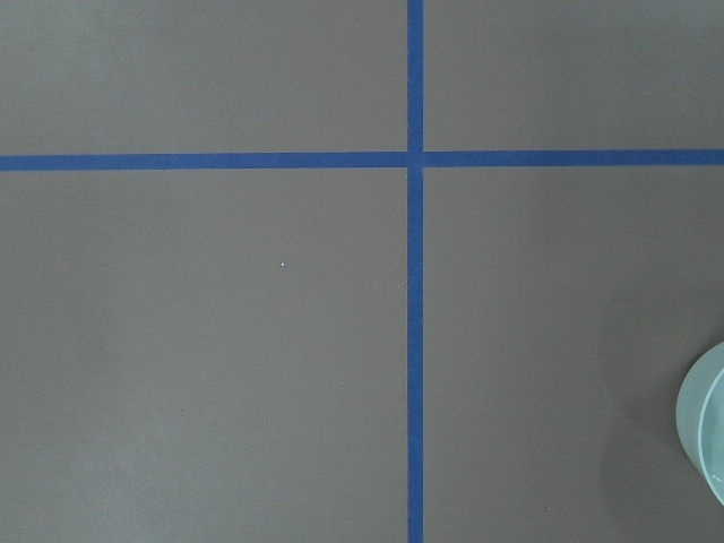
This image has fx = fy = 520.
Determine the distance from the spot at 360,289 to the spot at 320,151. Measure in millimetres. 93 millimetres.
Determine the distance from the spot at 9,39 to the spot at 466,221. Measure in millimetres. 323 millimetres.
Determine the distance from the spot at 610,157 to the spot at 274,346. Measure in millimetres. 247 millimetres.
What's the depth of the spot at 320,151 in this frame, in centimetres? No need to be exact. 34 centimetres.
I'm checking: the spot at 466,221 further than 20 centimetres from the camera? Yes.
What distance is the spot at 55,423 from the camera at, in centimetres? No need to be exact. 35 centimetres.
